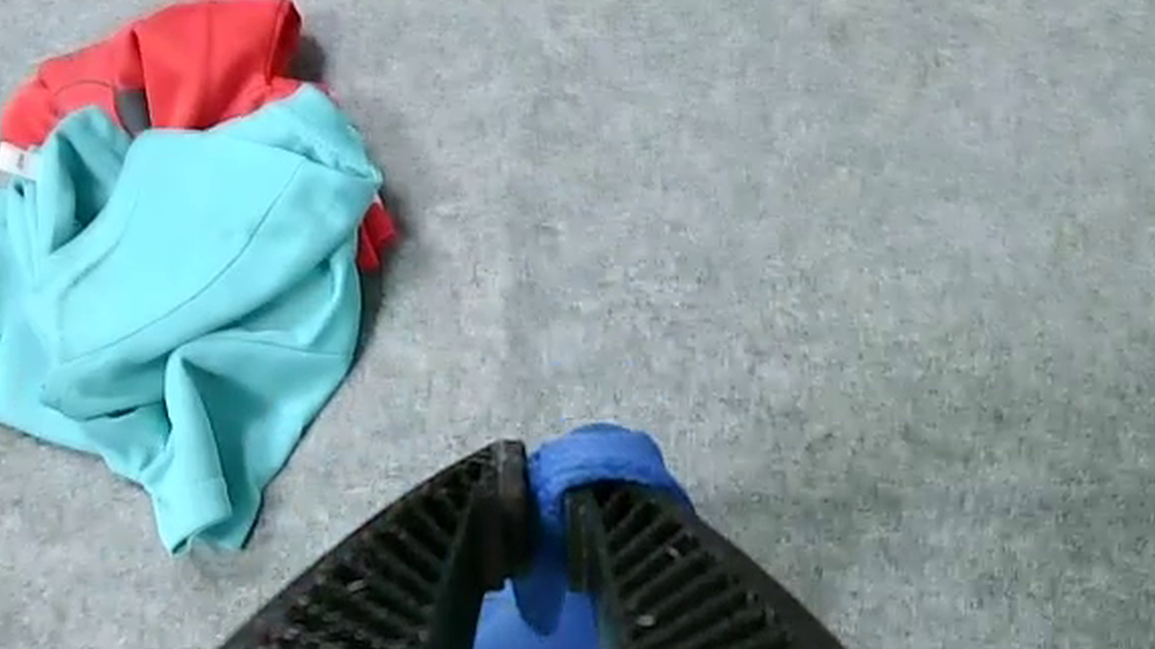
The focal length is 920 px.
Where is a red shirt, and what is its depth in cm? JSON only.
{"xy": [203, 47], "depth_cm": 43.6}
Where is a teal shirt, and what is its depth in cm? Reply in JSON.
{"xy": [191, 282], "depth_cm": 39.3}
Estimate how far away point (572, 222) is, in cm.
43.6
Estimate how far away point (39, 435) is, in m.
0.415
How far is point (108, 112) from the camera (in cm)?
44.0
